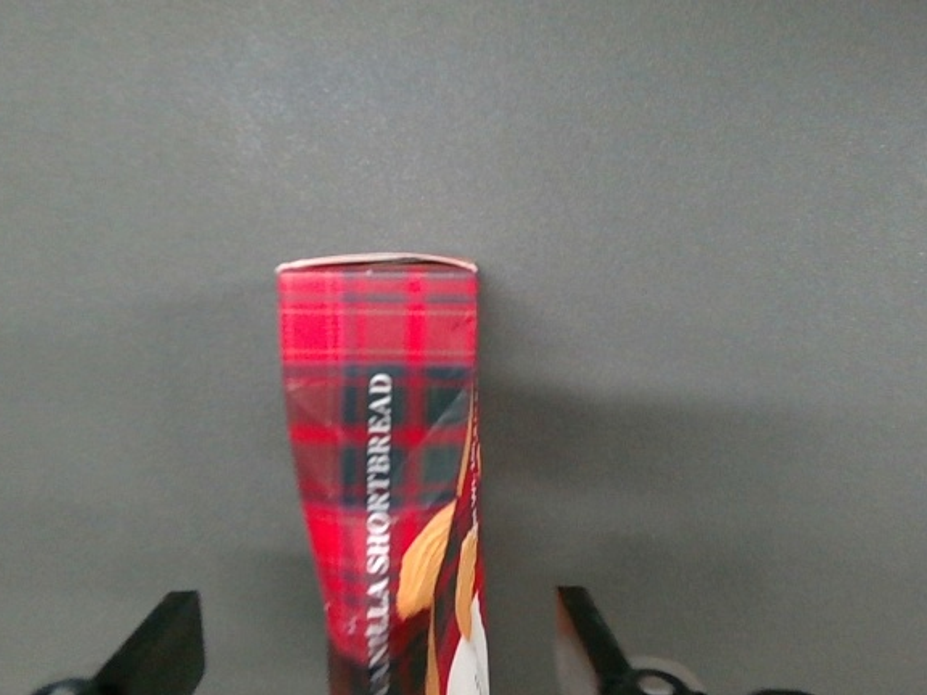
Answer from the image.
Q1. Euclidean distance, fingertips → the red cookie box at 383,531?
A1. 42 millimeters.

